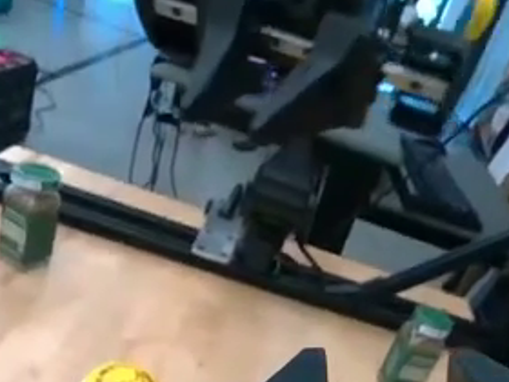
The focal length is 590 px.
Prompt: If the gripper is at the image centre, which way, right or left, must it move in the image to reach the green-lidded spice jar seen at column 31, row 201?
Response: left

Prompt: If the green-lidded spice jar were pushed a little toward the right edge of the frame, would it get farther from the centre?
Response: no

